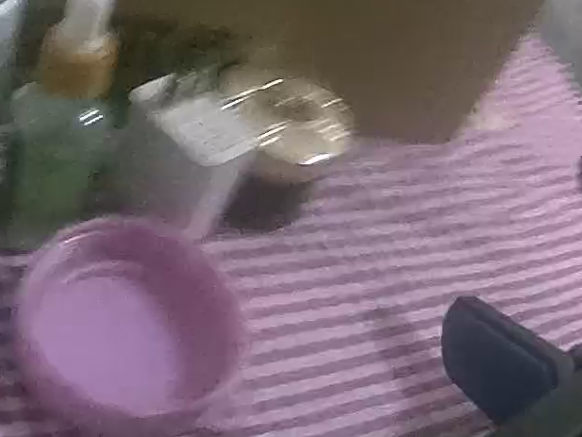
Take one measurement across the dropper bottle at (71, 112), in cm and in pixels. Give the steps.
Physical span: about 3.1 cm
Opposite edges: (11, 109), (108, 114)
Span in the image = sqrt((108 - 11)^2 + (114 - 109)^2) = 97 px
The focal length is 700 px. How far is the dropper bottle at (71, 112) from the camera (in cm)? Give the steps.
Depth = focal length * physical span / span in the image = 700 * 3.1 / 97 = 22.4 cm
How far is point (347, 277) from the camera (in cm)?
29.4
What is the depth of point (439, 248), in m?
0.329
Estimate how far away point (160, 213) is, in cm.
26.5
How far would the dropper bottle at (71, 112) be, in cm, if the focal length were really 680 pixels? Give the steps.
Depth = focal length * physical span / span in the image = 680 * 3.1 / 97 = 21.7 cm
